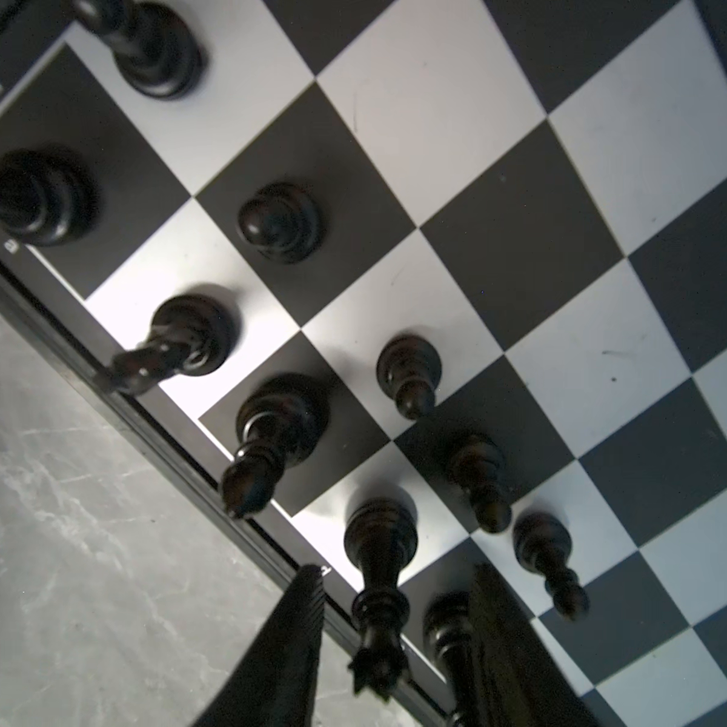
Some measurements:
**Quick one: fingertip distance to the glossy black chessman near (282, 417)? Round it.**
4 cm.

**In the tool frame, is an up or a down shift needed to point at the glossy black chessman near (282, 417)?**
Up.

